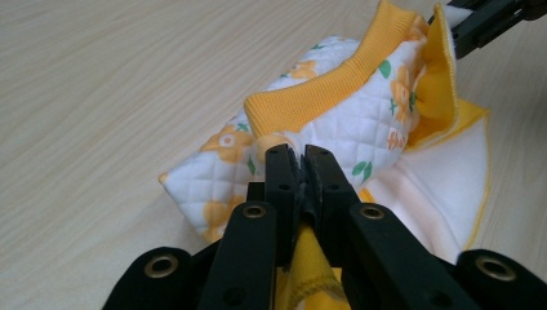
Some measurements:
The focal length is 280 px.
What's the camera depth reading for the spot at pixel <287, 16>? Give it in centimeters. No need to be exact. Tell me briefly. 29 cm or so.
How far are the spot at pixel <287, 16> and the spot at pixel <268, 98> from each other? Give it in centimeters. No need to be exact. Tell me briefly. Somewhere around 22 cm.
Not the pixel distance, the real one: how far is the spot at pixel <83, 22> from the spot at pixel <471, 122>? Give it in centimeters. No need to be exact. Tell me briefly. They're about 36 cm apart.
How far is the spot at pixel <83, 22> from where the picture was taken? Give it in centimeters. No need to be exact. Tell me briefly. Maybe 26 cm.
